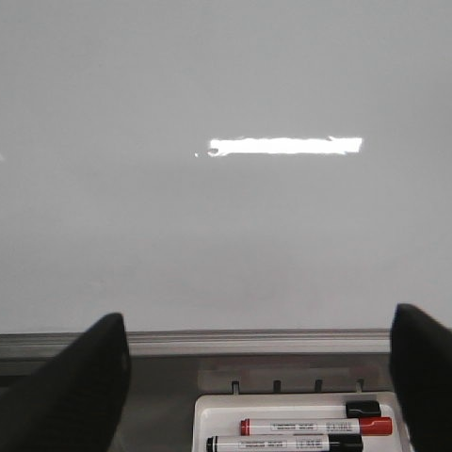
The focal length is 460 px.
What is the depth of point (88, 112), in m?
0.316
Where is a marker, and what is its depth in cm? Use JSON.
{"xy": [364, 426], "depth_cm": 43.4}
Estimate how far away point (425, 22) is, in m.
0.306
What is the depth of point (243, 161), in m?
0.321
